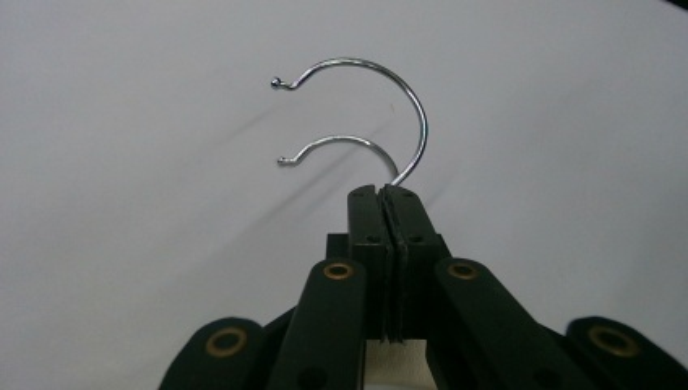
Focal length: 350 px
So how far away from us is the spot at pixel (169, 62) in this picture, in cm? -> 18.3 centimeters
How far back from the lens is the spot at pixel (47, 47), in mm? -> 184 millimeters
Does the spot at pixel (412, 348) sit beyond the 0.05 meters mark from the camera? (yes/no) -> yes
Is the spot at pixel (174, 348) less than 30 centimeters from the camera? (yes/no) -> yes
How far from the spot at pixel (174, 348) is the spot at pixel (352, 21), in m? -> 0.188 meters
